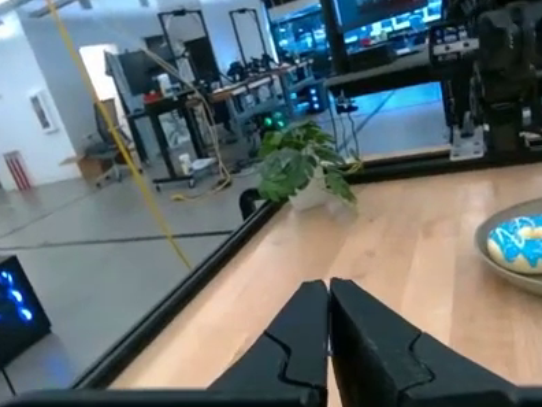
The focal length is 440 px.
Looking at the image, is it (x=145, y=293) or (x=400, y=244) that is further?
(x=145, y=293)

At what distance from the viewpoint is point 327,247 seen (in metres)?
0.575

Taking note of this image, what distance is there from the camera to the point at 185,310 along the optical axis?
52.2 centimetres

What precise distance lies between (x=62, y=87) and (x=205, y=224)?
10.523 ft

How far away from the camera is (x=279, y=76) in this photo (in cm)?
475.6

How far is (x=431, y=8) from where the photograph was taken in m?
1.379

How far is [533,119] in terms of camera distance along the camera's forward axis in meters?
0.681

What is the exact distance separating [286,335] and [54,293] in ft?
10.167

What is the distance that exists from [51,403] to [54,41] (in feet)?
19.689

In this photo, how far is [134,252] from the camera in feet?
10.187

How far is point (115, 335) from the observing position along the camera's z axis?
83.53 inches

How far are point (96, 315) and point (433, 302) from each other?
2291 mm

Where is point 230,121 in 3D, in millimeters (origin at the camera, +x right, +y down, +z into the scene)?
(-416, -851, 4642)

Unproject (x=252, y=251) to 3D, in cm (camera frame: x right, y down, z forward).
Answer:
(-2.6, 6.8, 62.7)

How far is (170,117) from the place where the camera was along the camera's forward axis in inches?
177.99

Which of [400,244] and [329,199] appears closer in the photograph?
[400,244]

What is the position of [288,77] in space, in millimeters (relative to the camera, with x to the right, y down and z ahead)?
(189, -1363, 4832)

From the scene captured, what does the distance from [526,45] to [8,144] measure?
584.9 cm

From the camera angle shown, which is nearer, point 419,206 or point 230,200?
point 419,206

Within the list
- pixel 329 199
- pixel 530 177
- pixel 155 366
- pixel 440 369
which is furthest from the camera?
pixel 329 199

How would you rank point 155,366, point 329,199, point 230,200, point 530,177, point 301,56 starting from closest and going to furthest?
point 155,366, point 530,177, point 329,199, point 230,200, point 301,56

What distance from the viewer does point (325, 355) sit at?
6.7 centimetres

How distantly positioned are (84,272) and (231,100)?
2367 mm
